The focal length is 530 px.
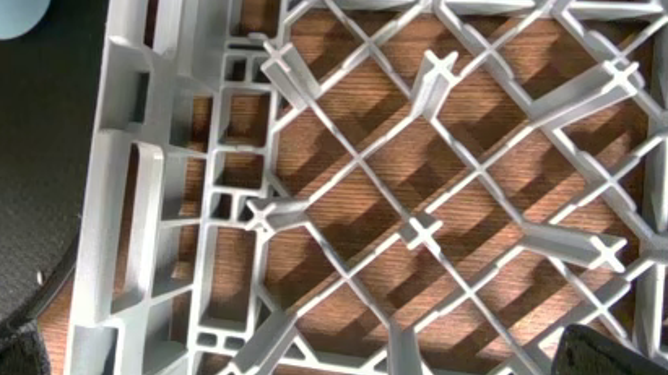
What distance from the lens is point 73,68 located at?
27.8 cm

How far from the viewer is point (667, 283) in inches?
9.70

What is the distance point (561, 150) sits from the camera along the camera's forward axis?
0.793ft

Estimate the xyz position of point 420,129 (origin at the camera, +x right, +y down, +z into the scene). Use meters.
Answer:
(0.042, -0.029, 0.261)

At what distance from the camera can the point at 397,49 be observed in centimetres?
26.1

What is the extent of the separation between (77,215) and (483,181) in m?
0.209

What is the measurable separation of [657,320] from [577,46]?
126mm

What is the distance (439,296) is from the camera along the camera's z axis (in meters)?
0.260

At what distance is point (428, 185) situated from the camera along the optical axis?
0.261 m

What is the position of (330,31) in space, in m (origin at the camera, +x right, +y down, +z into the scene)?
(-0.002, -0.079, 0.264)

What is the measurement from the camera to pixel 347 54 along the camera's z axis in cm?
26.3

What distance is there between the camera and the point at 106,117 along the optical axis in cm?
17.3

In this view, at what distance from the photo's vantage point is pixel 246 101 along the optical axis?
0.866 ft

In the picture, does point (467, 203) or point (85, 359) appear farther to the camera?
point (467, 203)

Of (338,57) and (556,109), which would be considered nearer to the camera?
(556,109)

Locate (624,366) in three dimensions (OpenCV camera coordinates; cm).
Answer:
(4.2, 2.6, 8.1)

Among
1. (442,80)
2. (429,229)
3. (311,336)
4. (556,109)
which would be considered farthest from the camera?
(311,336)

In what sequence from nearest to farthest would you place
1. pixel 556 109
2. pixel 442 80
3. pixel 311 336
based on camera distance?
pixel 442 80 < pixel 556 109 < pixel 311 336

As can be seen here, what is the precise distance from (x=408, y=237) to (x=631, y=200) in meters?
0.102

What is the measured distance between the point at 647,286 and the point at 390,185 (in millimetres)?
118

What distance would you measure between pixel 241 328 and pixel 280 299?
25 mm

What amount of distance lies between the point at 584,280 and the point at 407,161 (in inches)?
3.76

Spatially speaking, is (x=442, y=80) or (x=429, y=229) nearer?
(x=442, y=80)
